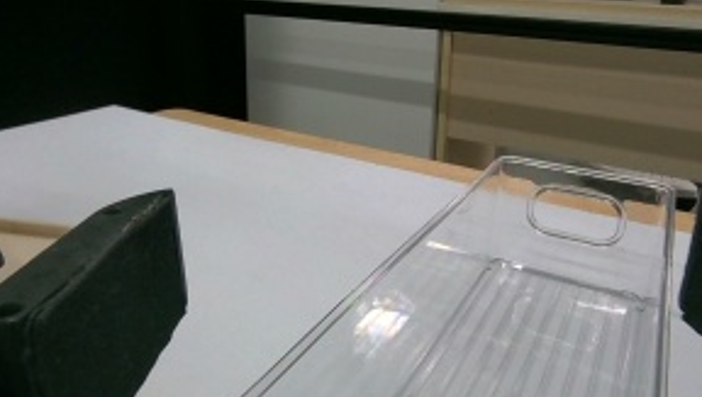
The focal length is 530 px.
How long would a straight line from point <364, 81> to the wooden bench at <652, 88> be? It's about 0.821m.
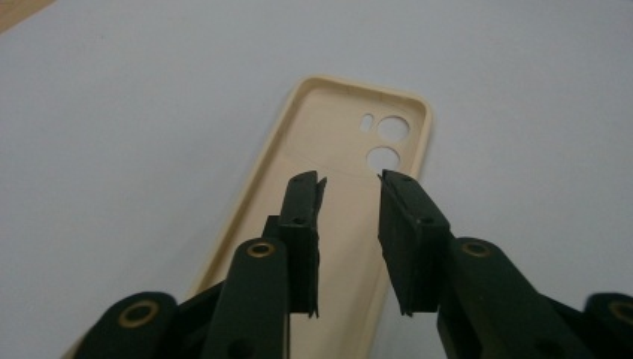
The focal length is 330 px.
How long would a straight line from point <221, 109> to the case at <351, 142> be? It's about 0.084m.
